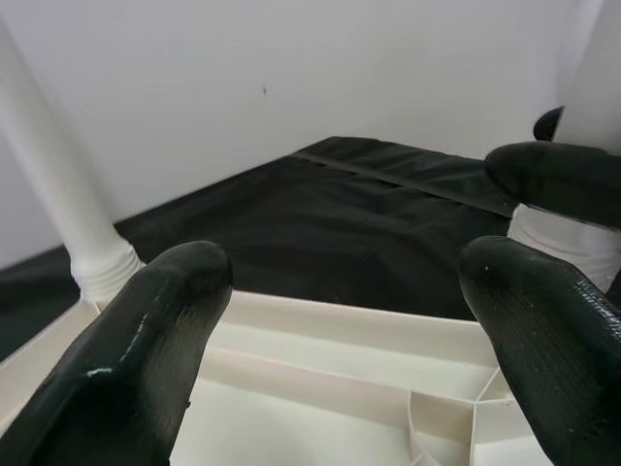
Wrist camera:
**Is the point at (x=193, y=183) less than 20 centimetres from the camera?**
no

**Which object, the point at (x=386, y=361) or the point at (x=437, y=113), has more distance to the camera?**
the point at (x=437, y=113)

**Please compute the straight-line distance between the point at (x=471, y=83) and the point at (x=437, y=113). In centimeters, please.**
about 10.6 centimetres

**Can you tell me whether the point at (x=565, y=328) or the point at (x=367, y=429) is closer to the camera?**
the point at (x=565, y=328)

